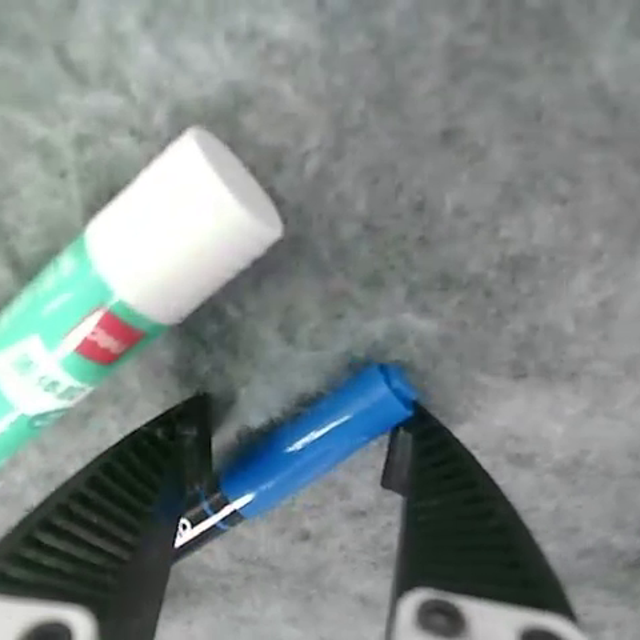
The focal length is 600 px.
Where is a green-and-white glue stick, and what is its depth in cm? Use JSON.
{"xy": [75, 362], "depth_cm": 9.2}
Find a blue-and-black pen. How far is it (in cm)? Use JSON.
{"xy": [307, 447], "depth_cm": 11.4}
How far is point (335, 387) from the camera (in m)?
0.116
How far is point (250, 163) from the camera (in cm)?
9.5
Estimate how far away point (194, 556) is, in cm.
14.0
